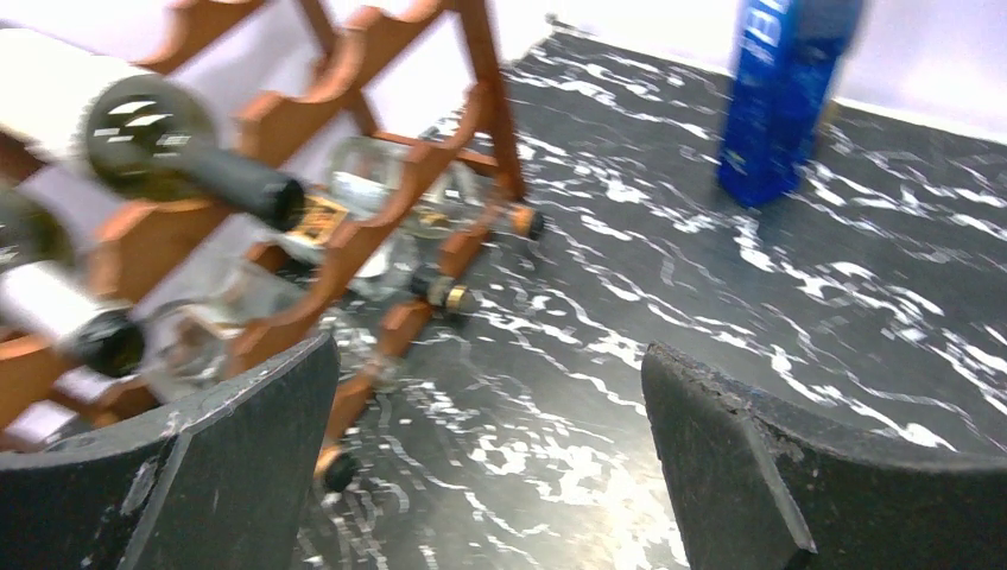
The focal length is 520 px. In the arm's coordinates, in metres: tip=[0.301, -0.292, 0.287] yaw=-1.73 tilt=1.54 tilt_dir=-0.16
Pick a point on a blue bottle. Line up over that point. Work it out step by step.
Blue bottle: pixel (795, 30)
Spot straight below the gripper: (562, 550)
Offset right in the image ~ 0.210 m
Offset up in the image ~ 0.297 m
Image right, in the arm's axes = (cos(yaw), sin(yaw)) = (cos(-1.73), sin(-1.73)) = (-0.159, -0.987)
Image up, in the arm's axes = (-sin(yaw), cos(yaw)) = (0.987, -0.159)
Move = offset right * image right + offset up * image up = 0.210 * (-0.159, -0.987) + 0.297 * (0.987, -0.159) = (0.260, -0.254) m
New position = tip + move = (0.301, -0.292) + (0.260, -0.254) = (0.561, -0.546) m
Distance to move = sqrt(0.260**2 + (-0.254)**2) = 0.363 m
Lined up already (within 0.02 m)? 0.363 >= 0.02, so no
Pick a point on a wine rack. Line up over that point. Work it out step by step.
Wine rack: pixel (282, 119)
Spot straight below the gripper: (562, 550)
Offset right in the image ~ -0.127 m
Offset up in the image ~ 0.185 m
Image right, in the arm's axes = (cos(yaw), sin(yaw)) = (cos(-1.73), sin(-1.73)) = (-0.159, -0.987)
Image up, in the arm's axes = (-sin(yaw), cos(yaw)) = (0.987, -0.159)
Move = offset right * image right + offset up * image up = -0.127 * (-0.159, -0.987) + 0.185 * (0.987, -0.159) = (0.203, 0.096) m
New position = tip + move = (0.301, -0.292) + (0.203, 0.096) = (0.504, -0.196) m
Distance to move = sqrt(0.203**2 + 0.096**2) = 0.225 m
Lined up already (within 0.02 m)? 0.225 >= 0.02, so no
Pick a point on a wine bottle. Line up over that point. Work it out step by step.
Wine bottle: pixel (99, 115)
Spot straight below the gripper: (562, 550)
Offset right in the image ~ -0.203 m
Offset up in the image ~ 0.157 m
Image right, in the arm's axes = (cos(yaw), sin(yaw)) = (cos(-1.73), sin(-1.73)) = (-0.159, -0.987)
Image up, in the arm's axes = (-sin(yaw), cos(yaw)) = (0.987, -0.159)
Move = offset right * image right + offset up * image up = -0.203 * (-0.159, -0.987) + 0.157 * (0.987, -0.159) = (0.187, 0.175) m
New position = tip + move = (0.301, -0.292) + (0.187, 0.175) = (0.488, -0.117) m
Distance to move = sqrt(0.187**2 + 0.175**2) = 0.256 m
Lined up already (within 0.02 m)? 0.256 >= 0.02, so no
